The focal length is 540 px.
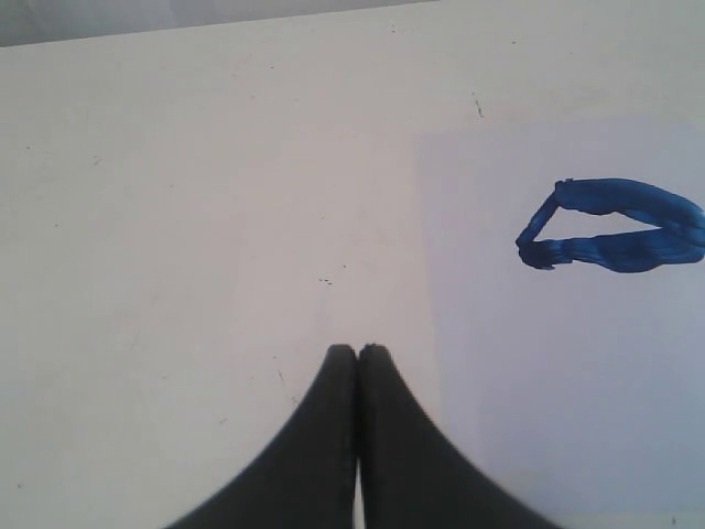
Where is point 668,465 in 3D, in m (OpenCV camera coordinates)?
(0.134, 0.095, 0.232)

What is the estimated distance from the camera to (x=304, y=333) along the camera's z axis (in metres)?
0.304

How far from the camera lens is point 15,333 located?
326mm

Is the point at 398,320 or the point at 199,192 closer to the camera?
the point at 398,320

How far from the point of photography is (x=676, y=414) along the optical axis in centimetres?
24.8

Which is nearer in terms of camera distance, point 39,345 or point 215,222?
point 39,345

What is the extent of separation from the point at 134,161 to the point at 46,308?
0.539 feet

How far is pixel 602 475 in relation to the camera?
0.758 ft

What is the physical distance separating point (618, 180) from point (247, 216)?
10.32 inches

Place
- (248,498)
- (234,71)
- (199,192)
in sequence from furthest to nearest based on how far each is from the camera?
(234,71), (199,192), (248,498)

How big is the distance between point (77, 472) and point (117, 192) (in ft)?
0.767

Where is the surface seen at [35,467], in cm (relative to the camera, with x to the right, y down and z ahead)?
(-14.9, 10.8, 25.9)

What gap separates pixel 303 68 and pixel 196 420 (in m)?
0.404

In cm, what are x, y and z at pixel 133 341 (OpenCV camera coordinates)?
(-12.4, 5.8, 31.2)

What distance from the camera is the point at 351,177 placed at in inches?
16.31

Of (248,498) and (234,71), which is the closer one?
(248,498)

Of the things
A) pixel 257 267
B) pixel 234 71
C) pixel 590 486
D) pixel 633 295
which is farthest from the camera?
pixel 234 71

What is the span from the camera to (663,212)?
0.352 metres

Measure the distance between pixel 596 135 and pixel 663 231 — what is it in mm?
116

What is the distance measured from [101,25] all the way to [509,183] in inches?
23.72

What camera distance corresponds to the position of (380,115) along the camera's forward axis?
18.97 inches

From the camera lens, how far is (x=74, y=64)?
2.079 ft

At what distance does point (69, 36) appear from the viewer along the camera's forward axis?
2.378 feet
